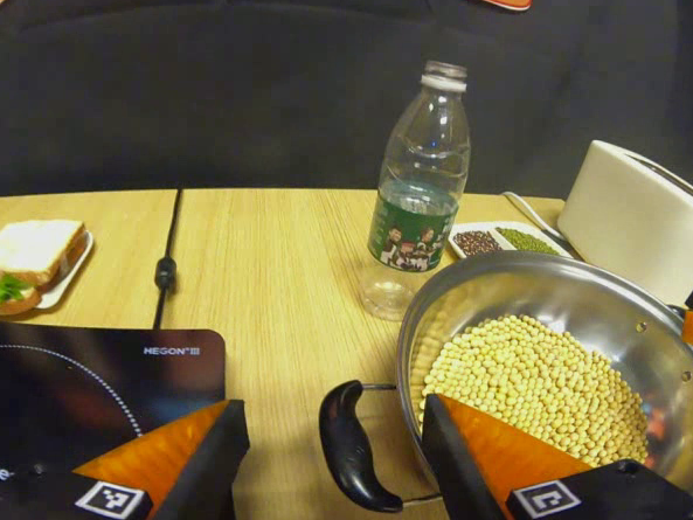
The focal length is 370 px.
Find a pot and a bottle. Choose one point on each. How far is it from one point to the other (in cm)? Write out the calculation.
Pot: pixel (608, 333), depth ≈ 25.9 cm
Bottle: pixel (418, 187), depth ≈ 24.6 cm
Difference across the image ≈ 23.6 cm
Depth difference = 25.9 − 24.6 = 1.3 cm
Distance = √(difference across the image² + depth difference²) = √(23.6² + 1.3²) = 23.6 cm
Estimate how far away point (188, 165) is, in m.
0.534
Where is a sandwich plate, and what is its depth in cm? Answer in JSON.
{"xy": [18, 258], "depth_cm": 25.6}
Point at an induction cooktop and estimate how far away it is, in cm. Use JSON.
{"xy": [23, 380], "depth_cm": 15.7}
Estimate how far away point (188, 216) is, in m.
0.428
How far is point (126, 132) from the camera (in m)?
0.476
